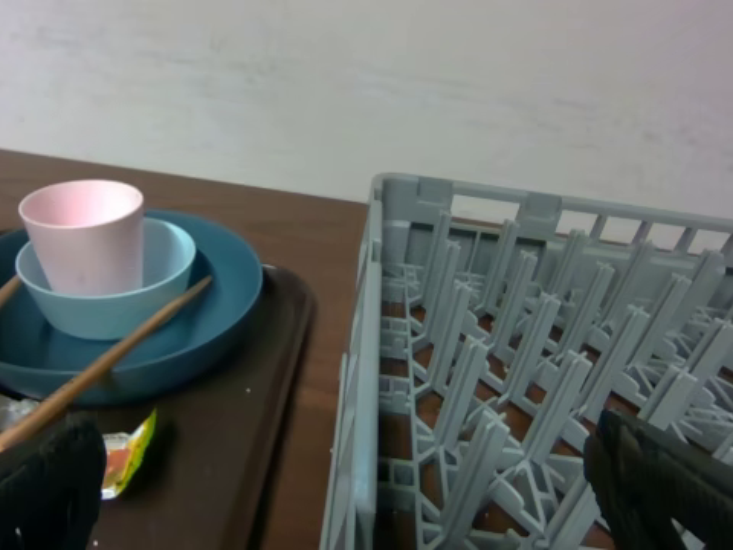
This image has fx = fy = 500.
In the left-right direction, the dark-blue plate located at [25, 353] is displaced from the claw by 20.7 cm to the left.
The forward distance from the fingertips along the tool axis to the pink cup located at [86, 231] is 21.0 cm.
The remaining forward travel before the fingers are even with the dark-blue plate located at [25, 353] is 19.9 cm.
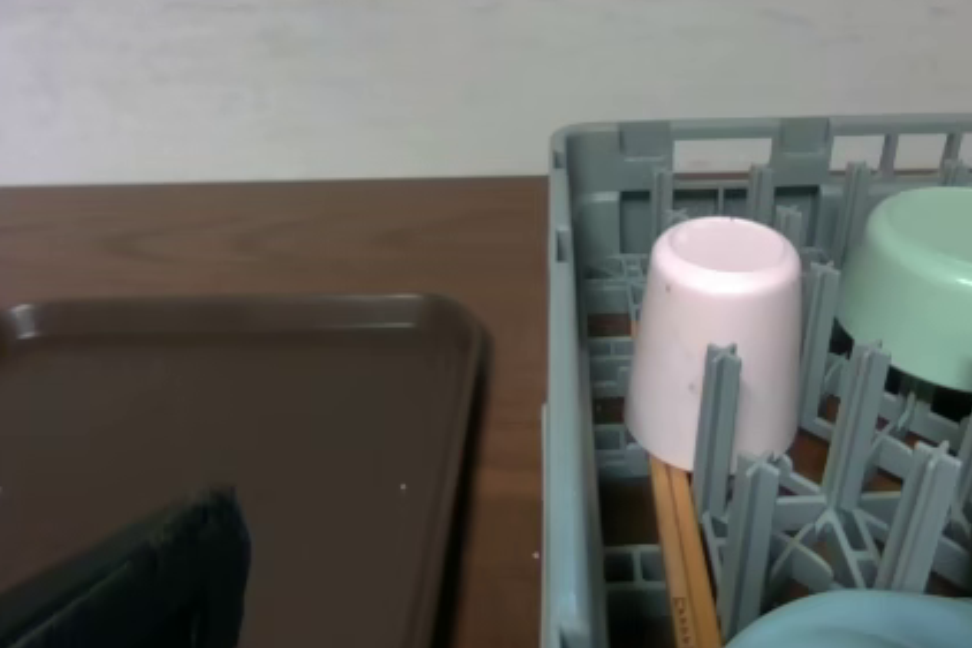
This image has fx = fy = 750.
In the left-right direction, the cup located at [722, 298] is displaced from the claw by 4.2 cm to the right.
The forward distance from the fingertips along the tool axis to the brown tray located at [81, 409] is 23.1 cm.
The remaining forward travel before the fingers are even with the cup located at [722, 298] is 16.4 cm.
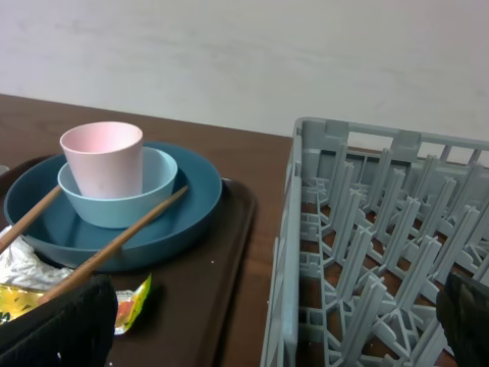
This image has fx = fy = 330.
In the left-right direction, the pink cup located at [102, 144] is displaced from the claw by 18.1 cm to the left.
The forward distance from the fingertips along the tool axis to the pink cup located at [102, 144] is 25.9 cm.
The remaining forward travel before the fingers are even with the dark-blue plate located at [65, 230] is 20.8 cm.
